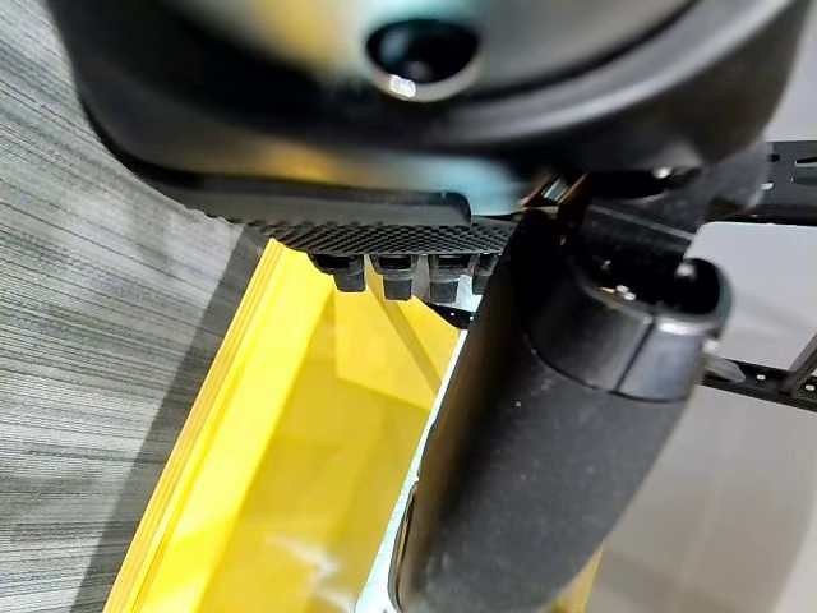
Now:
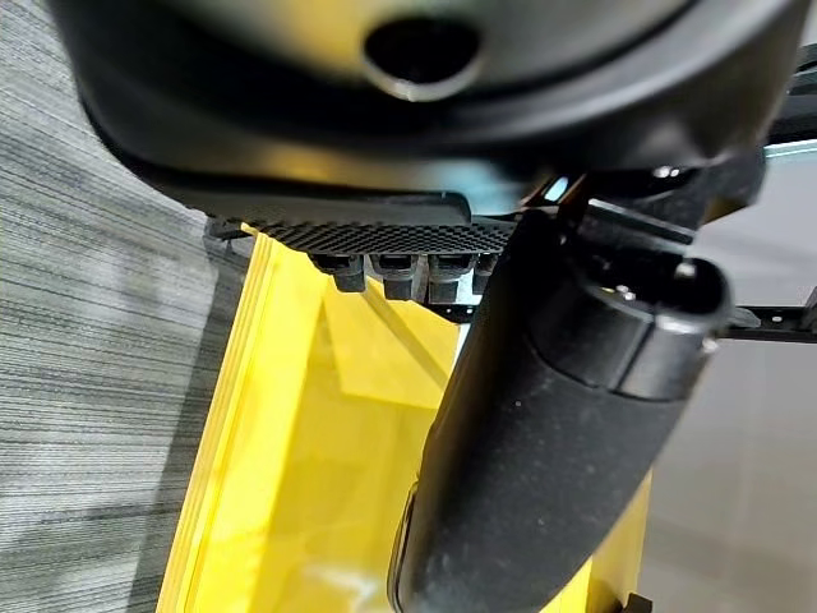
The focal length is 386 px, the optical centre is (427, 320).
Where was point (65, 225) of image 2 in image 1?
[98, 172]
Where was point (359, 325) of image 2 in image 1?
[363, 314]
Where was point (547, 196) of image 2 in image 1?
on the gripper
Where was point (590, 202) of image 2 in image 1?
on the gripper
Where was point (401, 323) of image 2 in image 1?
[403, 319]
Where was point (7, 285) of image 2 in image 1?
[33, 221]
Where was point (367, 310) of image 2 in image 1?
[372, 302]
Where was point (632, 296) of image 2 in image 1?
on the gripper
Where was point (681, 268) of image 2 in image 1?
on the gripper
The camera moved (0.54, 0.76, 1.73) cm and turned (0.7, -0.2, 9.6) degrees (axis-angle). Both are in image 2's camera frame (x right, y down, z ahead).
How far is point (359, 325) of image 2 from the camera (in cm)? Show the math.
In image 1: (363, 314)
Lens distortion: small
With the camera's turn undone = (363, 314) rotated by (-0.7, 0.2, -9.6) degrees = (365, 329)
Parallax in x = 365 - 359 = 6 px, too small to triangulate
Depth by eye ≈ 55.0 cm
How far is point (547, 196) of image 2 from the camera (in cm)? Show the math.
In image 1: it moves with the camera, so can't triangulate
Depth by eye ≈ 5.4 cm
